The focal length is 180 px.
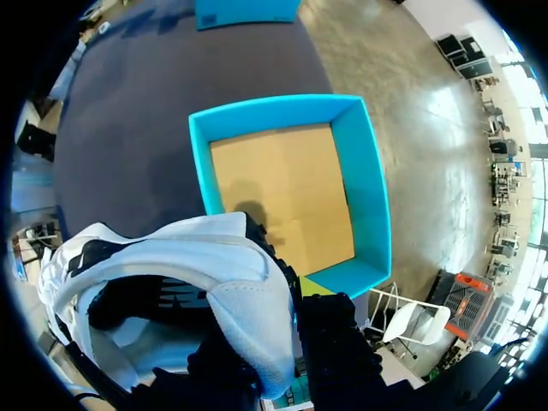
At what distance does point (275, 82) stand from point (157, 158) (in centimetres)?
33.1

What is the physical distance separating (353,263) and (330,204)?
0.163 meters

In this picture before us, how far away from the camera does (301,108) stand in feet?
0.929

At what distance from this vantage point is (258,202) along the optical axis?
0.380m

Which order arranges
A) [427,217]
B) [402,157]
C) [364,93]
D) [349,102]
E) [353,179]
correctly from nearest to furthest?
[349,102]
[353,179]
[364,93]
[402,157]
[427,217]

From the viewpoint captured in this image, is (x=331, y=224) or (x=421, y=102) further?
(x=421, y=102)

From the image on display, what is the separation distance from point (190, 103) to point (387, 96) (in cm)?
188.7

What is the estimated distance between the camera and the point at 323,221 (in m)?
0.419

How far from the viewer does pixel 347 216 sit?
0.433 meters

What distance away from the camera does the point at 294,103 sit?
0.836 feet

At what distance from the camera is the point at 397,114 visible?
141.3 centimetres

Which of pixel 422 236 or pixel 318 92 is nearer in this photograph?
pixel 318 92

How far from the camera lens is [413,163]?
1510 millimetres

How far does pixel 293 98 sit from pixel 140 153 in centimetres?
35.6

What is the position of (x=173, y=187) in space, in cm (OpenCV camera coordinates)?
(-24.4, -5.1, 33.4)

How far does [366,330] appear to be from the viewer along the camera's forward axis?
1.555 m

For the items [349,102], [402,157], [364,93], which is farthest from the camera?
[402,157]

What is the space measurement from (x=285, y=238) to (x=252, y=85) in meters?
0.374

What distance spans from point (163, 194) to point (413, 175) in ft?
6.673

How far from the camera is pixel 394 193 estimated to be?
146.2 centimetres

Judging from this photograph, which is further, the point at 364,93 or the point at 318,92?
the point at 364,93

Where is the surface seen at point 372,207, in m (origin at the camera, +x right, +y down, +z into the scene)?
(0.177, -0.006, 0.339)

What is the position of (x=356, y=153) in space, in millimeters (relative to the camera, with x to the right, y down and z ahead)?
(145, -117, 339)
